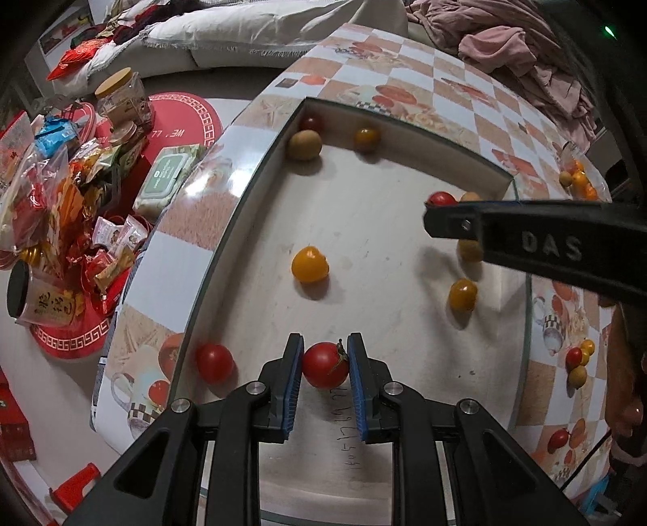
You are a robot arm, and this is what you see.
From the camera, how far is the red tomato at [325, 365]?
About 0.108 metres.
Is the point at [188, 146] further away from the camera than the point at [484, 295]?
Yes
Less than 0.3 metres between the lens and the white tabletop at [376, 225]?
Yes
Tell which is farther away: the point at [406, 393] or the point at [288, 221].
The point at [288, 221] lies farther out.
